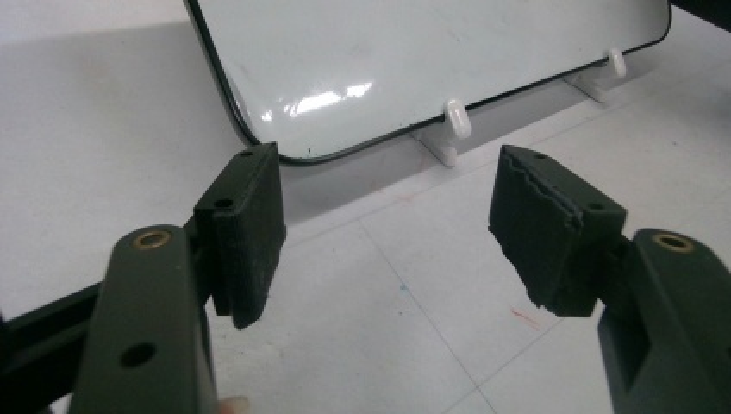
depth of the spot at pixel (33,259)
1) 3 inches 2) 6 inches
2)
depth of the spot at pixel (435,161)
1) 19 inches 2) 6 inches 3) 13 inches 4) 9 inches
4)
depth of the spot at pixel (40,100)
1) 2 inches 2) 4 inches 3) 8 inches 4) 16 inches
3)
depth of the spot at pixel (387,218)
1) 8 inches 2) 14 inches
1)
